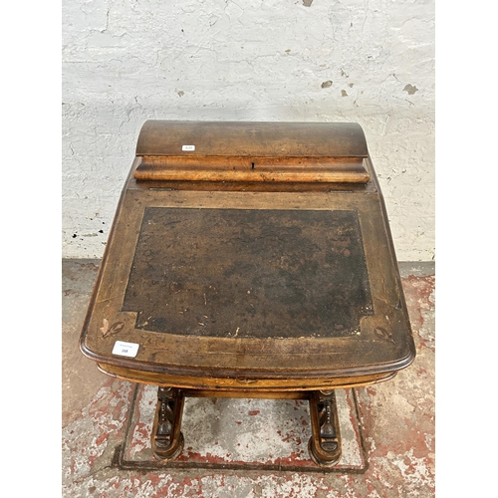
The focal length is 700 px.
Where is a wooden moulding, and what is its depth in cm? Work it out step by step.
Position in the image: (241, 383)
Edges: (98, 366), (390, 377)
Size in pixels = √((390 - 98)² + (377 - 366)²) = 292 px
Actual size ≈ 50.7 cm
Depth = focal length × actual size / size in pixels = 700 × 50.7 / 292 = 121.5 cm
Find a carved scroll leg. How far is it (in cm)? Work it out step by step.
Position in the image: (324, 429)
Edges: (323, 391), (326, 466)
Size in pixels = √((326 - 323)² + (466 - 391)²) = 75 px
Actual size ≈ 16.7 cm
Depth = focal length × actual size / size in pixels = 700 × 16.7 / 75 = 155.9 cm
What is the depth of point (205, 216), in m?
1.38
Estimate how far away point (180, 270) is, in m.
1.29
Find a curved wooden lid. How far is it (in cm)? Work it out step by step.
Position in the image: (252, 150)
Edges: (136, 150), (368, 152)
Size in pixels = √((368 - 136)² + (152 - 150)²) = 232 px
Actual size ≈ 47.4 cm
Depth = focal length × actual size / size in pixels = 700 × 47.4 / 232 = 143.0 cm
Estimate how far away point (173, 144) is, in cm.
143.9
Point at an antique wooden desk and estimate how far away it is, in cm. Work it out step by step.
Position in the image: (248, 273)
Edges: (81, 348), (382, 213)
Size in pixels = √((382 - 81)² + (348 - 213)²) = 330 px
Actual size ≈ 61.5 cm
Depth = focal length × actual size / size in pixels = 700 × 61.5 / 330 = 130.5 cm
